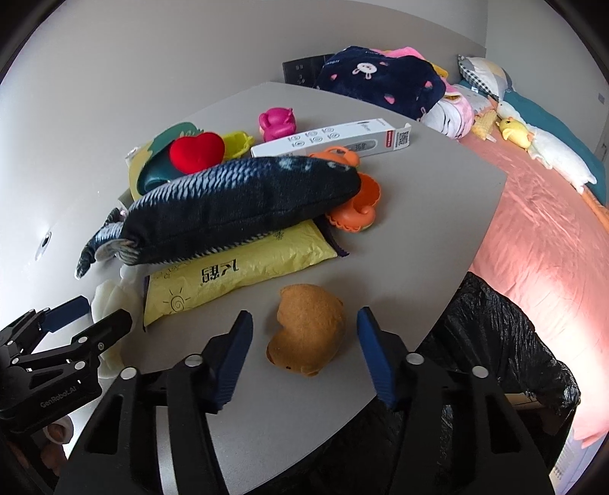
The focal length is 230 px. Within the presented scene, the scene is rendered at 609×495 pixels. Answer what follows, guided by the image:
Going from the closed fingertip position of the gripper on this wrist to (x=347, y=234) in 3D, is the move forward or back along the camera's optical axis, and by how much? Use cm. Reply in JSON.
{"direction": "forward", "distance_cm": 3.4}

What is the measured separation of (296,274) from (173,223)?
3.22 inches

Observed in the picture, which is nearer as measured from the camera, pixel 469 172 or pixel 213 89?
pixel 469 172

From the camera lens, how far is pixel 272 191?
11.4 cm

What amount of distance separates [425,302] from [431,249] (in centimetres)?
4.1

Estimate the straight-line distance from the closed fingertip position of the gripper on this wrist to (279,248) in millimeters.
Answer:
44

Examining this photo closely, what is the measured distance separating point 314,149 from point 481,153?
88.5cm

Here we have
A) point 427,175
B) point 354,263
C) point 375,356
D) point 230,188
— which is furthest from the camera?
point 427,175

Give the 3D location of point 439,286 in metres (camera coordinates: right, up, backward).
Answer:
(0.089, -0.021, -0.135)

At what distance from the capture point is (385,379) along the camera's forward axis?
0.072 metres

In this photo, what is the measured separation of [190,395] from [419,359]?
79 millimetres

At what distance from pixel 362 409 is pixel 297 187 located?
0.408 ft

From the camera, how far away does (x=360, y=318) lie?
0.113m

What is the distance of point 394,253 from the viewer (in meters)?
0.152

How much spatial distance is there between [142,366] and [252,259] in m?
0.113

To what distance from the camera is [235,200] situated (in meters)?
0.113

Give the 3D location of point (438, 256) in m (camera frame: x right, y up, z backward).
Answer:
(0.095, -0.001, -0.147)

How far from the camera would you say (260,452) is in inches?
3.64

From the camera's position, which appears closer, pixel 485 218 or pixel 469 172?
pixel 485 218

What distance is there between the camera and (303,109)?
0.290m

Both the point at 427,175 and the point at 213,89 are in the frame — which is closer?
the point at 427,175

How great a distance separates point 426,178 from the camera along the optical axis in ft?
0.626

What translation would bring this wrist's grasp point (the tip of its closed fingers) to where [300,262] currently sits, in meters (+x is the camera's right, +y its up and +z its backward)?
(-0.004, 0.033, -0.005)

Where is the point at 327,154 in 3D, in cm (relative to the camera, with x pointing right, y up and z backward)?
(1.8, 7.9, -17.1)

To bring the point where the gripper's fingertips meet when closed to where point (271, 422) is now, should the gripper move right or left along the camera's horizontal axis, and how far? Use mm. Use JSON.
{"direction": "left", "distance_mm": 19}

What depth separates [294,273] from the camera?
5.90 inches

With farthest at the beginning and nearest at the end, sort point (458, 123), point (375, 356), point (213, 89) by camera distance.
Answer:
point (458, 123) > point (213, 89) > point (375, 356)
